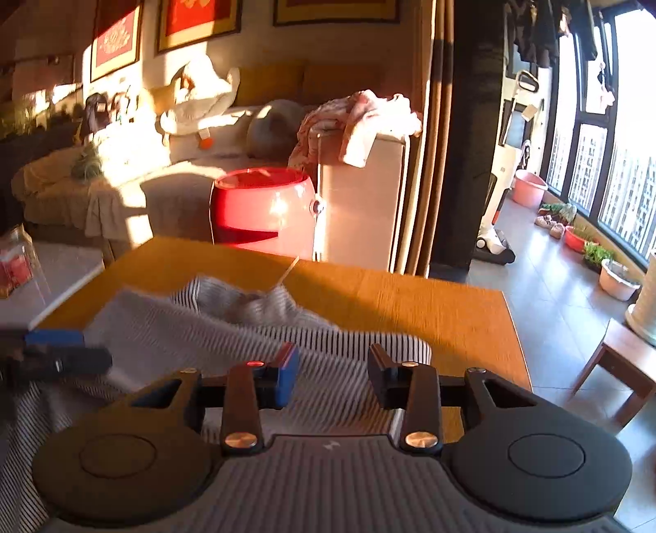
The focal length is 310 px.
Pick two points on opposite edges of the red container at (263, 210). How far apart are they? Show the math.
Physical span ~ 23.4 cm
Opposite edges: (210, 202), (315, 215)
Span in pixels = sqrt((315 - 210)**2 + (215 - 202)**2) = 106 px
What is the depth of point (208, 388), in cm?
8.3
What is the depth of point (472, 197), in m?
1.246
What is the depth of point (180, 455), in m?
0.048
